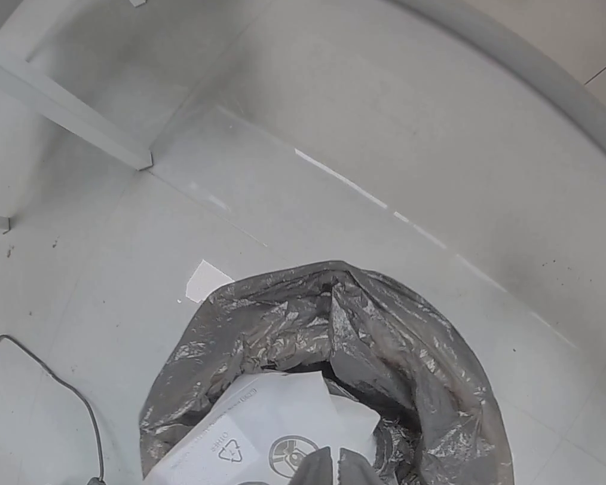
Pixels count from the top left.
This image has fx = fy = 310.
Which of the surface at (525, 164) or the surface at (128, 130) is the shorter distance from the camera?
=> The surface at (525, 164)
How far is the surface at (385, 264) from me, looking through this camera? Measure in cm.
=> 39.6 cm
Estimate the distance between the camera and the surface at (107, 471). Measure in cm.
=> 38.7 cm
